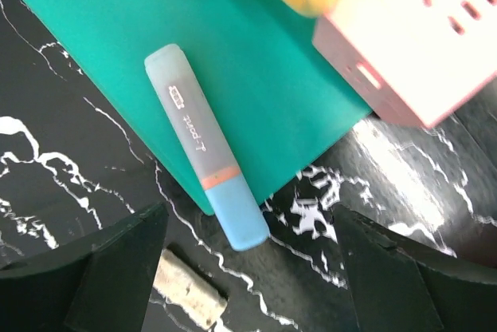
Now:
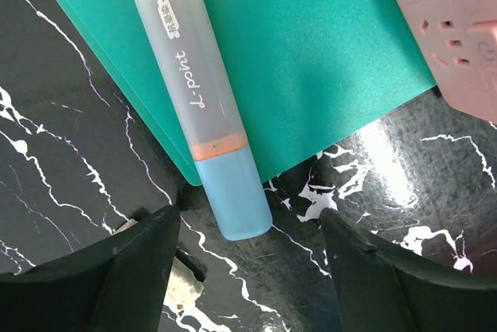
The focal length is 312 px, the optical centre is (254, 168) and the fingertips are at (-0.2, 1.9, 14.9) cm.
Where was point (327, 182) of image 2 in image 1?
[311, 197]
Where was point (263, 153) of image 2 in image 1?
[255, 180]
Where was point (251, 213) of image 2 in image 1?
[249, 223]
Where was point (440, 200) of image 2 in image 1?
[408, 199]
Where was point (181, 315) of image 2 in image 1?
out of view
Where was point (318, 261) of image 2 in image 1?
[319, 268]
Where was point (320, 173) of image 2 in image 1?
[303, 191]
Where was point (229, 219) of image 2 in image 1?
[234, 231]
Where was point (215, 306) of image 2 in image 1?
[240, 323]
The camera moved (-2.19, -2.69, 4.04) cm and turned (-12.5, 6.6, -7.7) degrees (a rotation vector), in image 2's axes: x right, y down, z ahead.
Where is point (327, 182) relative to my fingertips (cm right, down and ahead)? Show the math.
In image 1: (311, 197)
Lens distortion: small
Corrected for the turn = (311, 197) rotated by (12.5, -6.6, 7.7) degrees = (275, 134)
Shift in x = 275 - 327 = -52 px
Pixels from centre = 275 - 254 = 21 px
Depth = (focal length × move right - pixels from centre × move ahead) / shift = (312 × (-2.19) - 21 × 4.04) / (-52) = (-683.28 - 84.84) / (-52) = -768.12 / (-52) = 14.8 cm
Right of the camera = (x - centre x) × depth / focal length = (327 - 254) × 14.8 / 312 = 3.5 cm
Down from the camera = (y - centre y) × depth / focal length = (182 - 168) × 14.8 / 312 = 0.7 cm
From the fingertips = (right, down, depth) - fingertips = (3.5, 0.7, 14.8) - (-0.2, 1.9, 14.9) = (3.7, -1.2, -0.1) cm
Between the fingers? maybe
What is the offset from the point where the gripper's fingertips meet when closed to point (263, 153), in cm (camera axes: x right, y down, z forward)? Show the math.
In image 1: (255, 180)
Lens distortion: small
Corrected for the turn = (255, 180) rotated by (12.5, -6.6, 7.7) degrees = (222, 109)
Shift in y = 109 - 153 = -44 px
Pixels from centre = 109 - 168 = -59 px
Depth = (focal length × move down - pixels from centre × move ahead) / shift = (312 × (-2.69) - (-59) × 4.04) / (-44) = (-839.28 - (-238.36)) / (-44) = -600.92 / (-44) = 13.7 cm
Right of the camera = (x - centre x) × depth / focal length = (263 - 254) × 13.7 / 312 = 0.4 cm
Down from the camera = (y - centre y) × depth / focal length = (153 - 168) × 13.7 / 312 = -0.7 cm
From the fingertips = (right, down, depth) - fingertips = (0.4, -0.7, 13.7) - (-0.2, 1.9, 14.9) = (0.6, -2.6, -1.2) cm
Between the fingers? no
